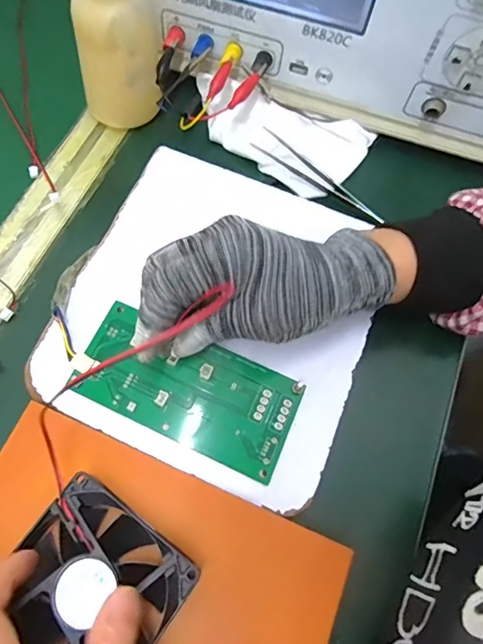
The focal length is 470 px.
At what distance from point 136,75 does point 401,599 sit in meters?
0.373

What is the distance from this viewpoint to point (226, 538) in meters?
0.259

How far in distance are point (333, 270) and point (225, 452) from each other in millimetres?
122

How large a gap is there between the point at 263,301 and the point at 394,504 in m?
0.150

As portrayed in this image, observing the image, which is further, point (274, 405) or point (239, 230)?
point (274, 405)

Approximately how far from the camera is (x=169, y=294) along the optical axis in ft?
0.782

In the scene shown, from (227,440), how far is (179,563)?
0.074 metres

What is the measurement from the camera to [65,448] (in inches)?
10.43

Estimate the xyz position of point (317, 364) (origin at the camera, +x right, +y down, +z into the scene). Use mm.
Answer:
(48, 27, 307)

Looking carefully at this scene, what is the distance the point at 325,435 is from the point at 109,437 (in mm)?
129

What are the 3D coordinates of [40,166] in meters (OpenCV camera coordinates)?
(-0.162, -0.126, 0.364)

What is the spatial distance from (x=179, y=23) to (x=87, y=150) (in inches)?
4.87

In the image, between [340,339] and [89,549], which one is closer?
[89,549]

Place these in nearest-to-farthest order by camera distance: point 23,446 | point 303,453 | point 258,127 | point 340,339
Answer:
point 23,446, point 303,453, point 340,339, point 258,127

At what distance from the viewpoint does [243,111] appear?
37.8 cm

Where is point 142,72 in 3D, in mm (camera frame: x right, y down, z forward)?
(-74, -187, 344)

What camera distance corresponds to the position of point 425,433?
0.318 m

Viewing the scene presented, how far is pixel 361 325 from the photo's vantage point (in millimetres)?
320

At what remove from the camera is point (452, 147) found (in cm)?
38.0

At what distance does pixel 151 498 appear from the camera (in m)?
0.263

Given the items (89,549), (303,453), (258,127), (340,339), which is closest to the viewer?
(89,549)

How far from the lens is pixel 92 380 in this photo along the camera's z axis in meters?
0.283

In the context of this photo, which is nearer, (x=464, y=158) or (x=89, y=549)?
(x=89, y=549)
